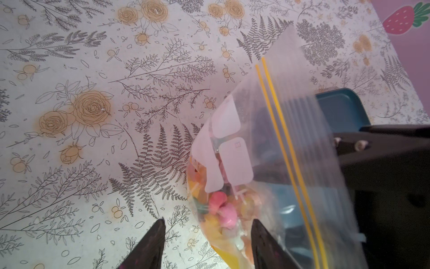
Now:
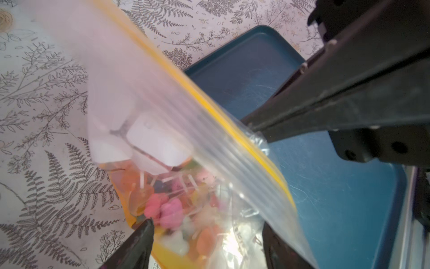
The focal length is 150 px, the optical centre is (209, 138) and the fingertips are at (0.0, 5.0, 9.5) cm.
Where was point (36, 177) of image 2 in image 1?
[149, 140]
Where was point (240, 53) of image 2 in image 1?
[320, 106]
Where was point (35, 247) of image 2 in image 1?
[135, 190]
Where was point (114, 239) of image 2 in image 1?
[182, 212]
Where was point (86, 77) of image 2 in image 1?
[200, 78]
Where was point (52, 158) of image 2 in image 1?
[162, 132]
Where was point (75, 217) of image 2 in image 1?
[164, 182]
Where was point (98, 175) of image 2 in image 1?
[186, 159]
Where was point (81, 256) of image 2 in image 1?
[159, 213]
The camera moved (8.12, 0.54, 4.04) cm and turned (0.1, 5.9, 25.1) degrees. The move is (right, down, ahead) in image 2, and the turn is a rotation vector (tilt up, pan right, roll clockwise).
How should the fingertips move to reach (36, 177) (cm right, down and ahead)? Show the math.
Match in image 1: (149, 140)
Lens distortion: small
Without the rotation = (149, 140) rotated by (-0.1, -5.9, -25.1) degrees = (138, 170)
Parallax in x = 138 - 36 = 102 px
Pixels from centre = 138 - 209 = -71 px
Depth = (focal length * move right - pixels from centre * move ahead) / parallax = (150 * 8.12 - (-71) * 4.04) / 102 = (1218 - (-286.84)) / 102 = 1504.84 / 102 = 14.8 cm
Right of the camera ≈ -17.2 cm
Down from the camera ≈ 3.5 cm
Offset = (right, down, depth) - fingertips = (-17.2, 3.5, 14.8) - (0.0, 5.0, 9.5) = (-17.2, -1.5, 5.3) cm
Between the fingers? no
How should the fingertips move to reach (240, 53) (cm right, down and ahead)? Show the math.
Match in image 1: (320, 106)
Lens distortion: small
Without the rotation = (320, 106) rotated by (-0.1, -5.9, -25.1) degrees = (276, 70)
Parallax in x = 276 - 240 = 36 px
Pixels from centre = 276 - 209 = 67 px
Depth = (focal length * move right - pixels from centre * move ahead) / parallax = (150 * 8.12 - 67 * 4.04) / 36 = (1218 - 270.68) / 36 = 947.32 / 36 = 26.3 cm
Right of the camera ≈ 5.5 cm
Down from the camera ≈ -14.1 cm
Offset = (right, down, depth) - fingertips = (5.5, -14.1, 26.3) - (0.0, 5.0, 9.5) = (5.5, -19.1, 16.8) cm
Between the fingers? no
